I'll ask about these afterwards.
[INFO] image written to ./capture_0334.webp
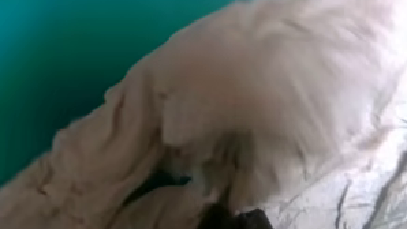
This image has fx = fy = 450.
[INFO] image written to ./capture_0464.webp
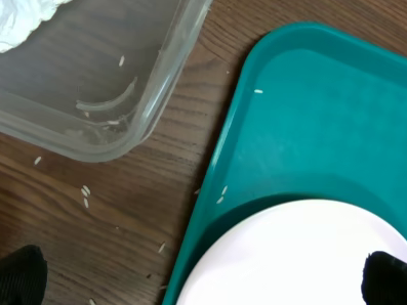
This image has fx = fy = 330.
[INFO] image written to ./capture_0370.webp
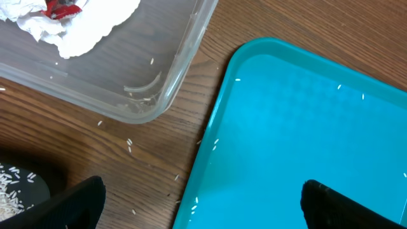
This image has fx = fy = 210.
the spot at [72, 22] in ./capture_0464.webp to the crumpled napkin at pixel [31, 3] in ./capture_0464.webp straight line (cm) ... 2.6
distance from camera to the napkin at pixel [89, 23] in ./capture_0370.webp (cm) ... 19.7
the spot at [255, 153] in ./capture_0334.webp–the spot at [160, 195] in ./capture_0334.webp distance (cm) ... 2.4
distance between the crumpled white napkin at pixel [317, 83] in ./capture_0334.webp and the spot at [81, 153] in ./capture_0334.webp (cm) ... 5.6
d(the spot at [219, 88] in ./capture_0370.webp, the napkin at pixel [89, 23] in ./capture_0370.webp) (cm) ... 14.6
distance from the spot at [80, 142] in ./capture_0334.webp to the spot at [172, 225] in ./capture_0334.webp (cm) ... 2.8
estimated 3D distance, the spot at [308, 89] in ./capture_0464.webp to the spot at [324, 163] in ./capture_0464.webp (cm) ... 5.5
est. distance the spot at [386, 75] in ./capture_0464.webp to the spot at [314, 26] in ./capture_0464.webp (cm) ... 7.0
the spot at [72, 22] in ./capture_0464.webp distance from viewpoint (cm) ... 21.6
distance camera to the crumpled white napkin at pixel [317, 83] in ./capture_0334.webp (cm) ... 10.0
